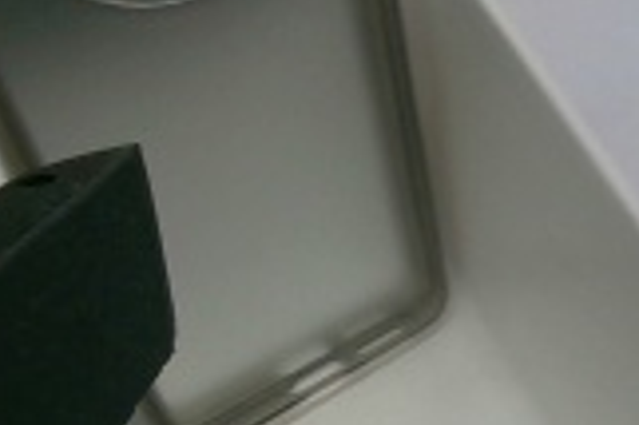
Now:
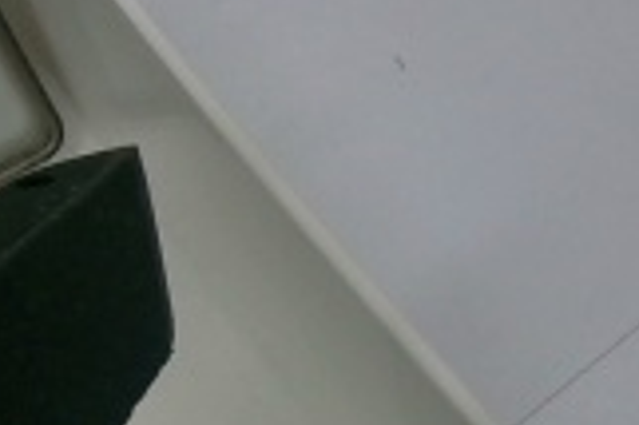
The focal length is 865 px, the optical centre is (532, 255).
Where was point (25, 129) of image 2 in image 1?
[404, 284]
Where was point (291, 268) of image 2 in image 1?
out of view
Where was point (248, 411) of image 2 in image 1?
out of view
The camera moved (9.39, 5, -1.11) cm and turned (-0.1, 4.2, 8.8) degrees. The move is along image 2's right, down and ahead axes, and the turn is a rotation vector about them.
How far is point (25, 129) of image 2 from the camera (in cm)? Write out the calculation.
In image 1: (404, 284)
Lens distortion: small
Without the rotation = (404, 284) rotated by (0.1, -4.2, -8.8) degrees = (345, 307)
Parallax in x = 345 − 25 = 320 px
Pixels from centre = 345 − 532 = -187 px
Depth = (focal length × move right − pixels from centre × move ahead) / parallax = (865 × 9.39 − (-187) × (-1.11)) / 320 = (8122.35 − 207.57) / 320 = 7914.78 / 320 = 24.7 cm
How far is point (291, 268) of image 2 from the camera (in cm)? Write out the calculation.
In image 1: out of view, so can't triangulate
Depth ≈ 15.8 cm
